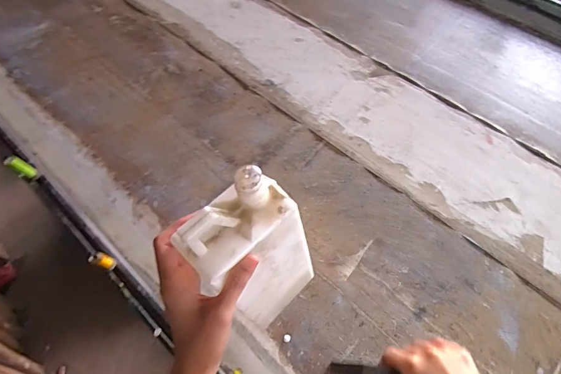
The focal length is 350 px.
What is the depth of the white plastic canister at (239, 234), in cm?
34.2
